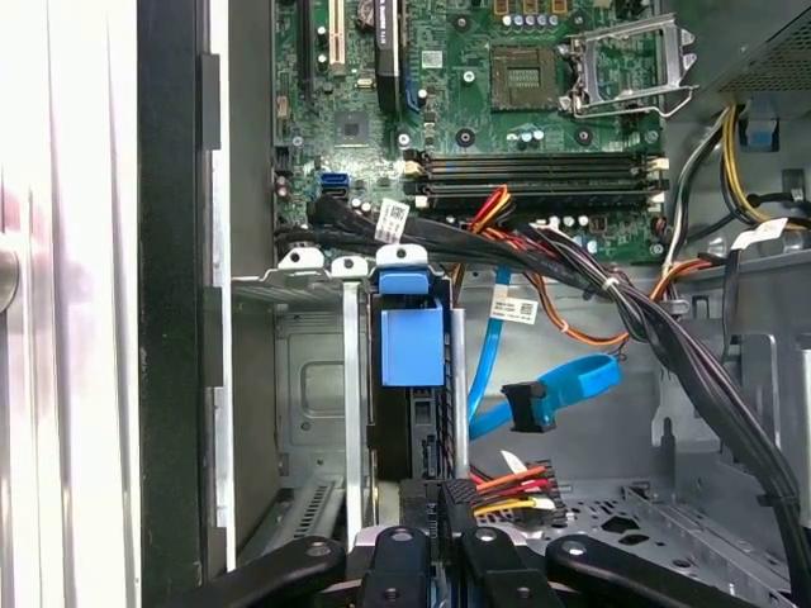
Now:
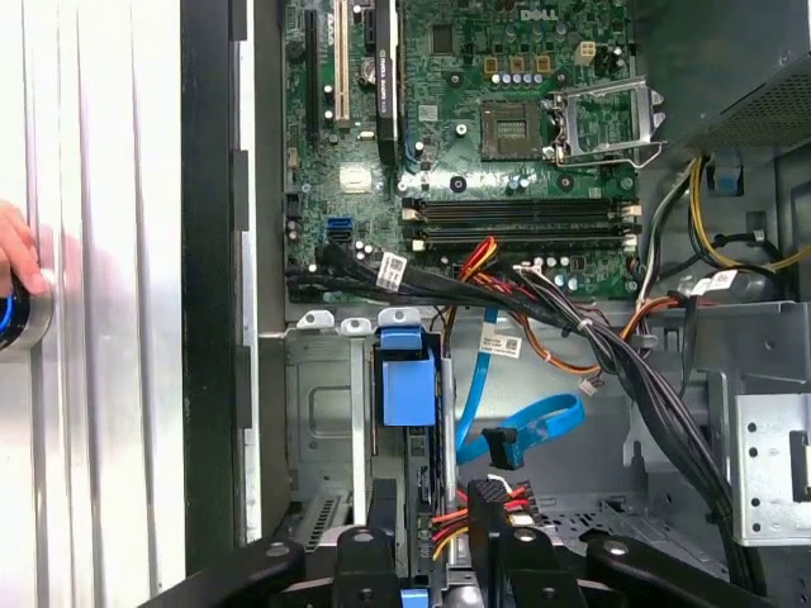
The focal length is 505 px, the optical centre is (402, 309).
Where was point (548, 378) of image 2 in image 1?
[564, 352]
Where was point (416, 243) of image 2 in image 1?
[419, 200]
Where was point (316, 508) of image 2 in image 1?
[307, 494]
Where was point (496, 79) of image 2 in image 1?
[507, 21]
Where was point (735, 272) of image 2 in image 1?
[785, 221]
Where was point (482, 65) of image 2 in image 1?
[491, 6]
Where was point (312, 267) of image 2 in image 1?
[303, 227]
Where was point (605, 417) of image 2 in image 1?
[629, 394]
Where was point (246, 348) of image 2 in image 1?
[216, 290]
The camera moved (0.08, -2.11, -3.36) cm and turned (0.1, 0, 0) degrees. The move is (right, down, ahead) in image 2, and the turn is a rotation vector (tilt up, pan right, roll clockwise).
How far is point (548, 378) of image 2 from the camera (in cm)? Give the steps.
In image 1: (564, 352)
Lens distortion: small
With the camera's turn undone = (564, 352) rotated by (-0.1, 0, 0) degrees = (564, 353)
Disparity in y = 353 − 378 = -25 px
Pixels from centre = 353 − 309 = 44 px
Depth = (focal length × move down − pixels from centre × move ahead) ÷ disparity = (505 × (-2.11) − 44 × (-3.36)) ÷ (-25) = (-1065.55 − (-147.84)) ÷ (-25) = -917.71 ÷ (-25) = 36.7 cm
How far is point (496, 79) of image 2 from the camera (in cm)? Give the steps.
In image 1: (507, 21)
Lens distortion: small
With the camera's turn undone = (507, 21) rotated by (-0.1, 0, 0) degrees = (507, 22)
Disparity in y = 22 − 79 = -57 px
Pixels from centre = 22 − 309 = -287 px
Depth = (focal length × move down − pixels from centre × move ahead) ÷ disparity = (505 × (-2.11) − (-287) × (-3.36)) ÷ (-57) = (-1065.55 − 964.32) ÷ (-57) = -2029.87 ÷ (-57) = 35.6 cm
